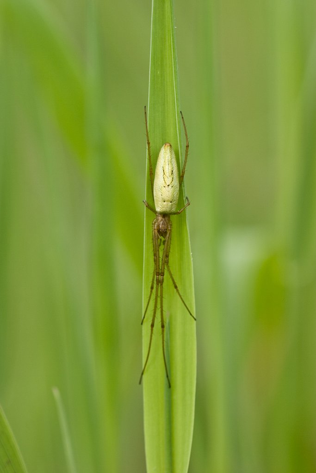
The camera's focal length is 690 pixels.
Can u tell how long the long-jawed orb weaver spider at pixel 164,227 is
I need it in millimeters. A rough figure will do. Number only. 32
